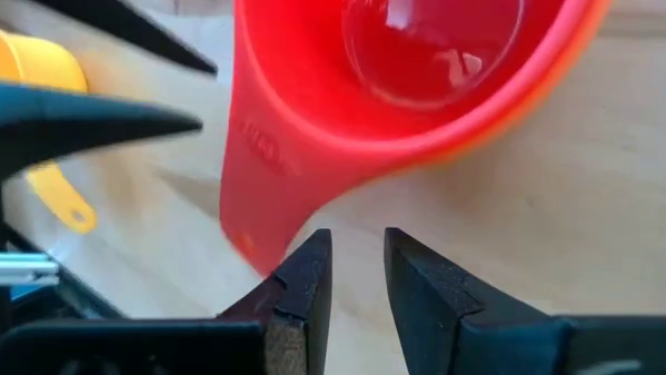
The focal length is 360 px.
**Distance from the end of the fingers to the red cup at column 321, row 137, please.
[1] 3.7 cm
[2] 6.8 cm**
[1] 3.7 cm

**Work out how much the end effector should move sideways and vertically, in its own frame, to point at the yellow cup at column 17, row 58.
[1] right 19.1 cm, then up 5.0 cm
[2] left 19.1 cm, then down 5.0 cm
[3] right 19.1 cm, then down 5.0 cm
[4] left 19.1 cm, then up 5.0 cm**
[4] left 19.1 cm, then up 5.0 cm

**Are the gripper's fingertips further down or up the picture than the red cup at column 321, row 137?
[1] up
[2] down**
[2] down

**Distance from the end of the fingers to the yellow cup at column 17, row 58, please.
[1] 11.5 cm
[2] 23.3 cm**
[2] 23.3 cm

